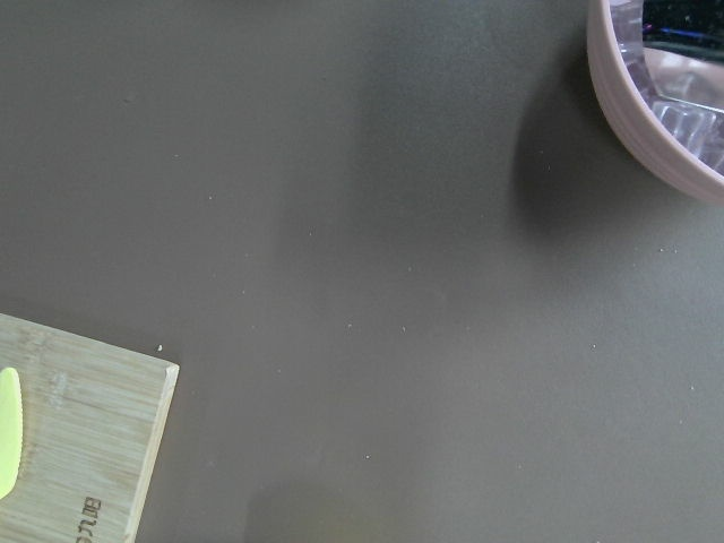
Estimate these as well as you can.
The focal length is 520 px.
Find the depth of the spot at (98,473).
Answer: around 309mm
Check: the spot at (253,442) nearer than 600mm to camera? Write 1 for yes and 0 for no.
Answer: 1
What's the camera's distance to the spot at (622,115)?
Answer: around 240mm
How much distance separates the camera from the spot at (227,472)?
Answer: around 319mm
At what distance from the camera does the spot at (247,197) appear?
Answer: around 329mm
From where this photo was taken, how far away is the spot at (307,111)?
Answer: around 329mm
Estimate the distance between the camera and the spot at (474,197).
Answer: around 319mm
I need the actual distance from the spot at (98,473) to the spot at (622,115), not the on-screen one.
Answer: around 342mm
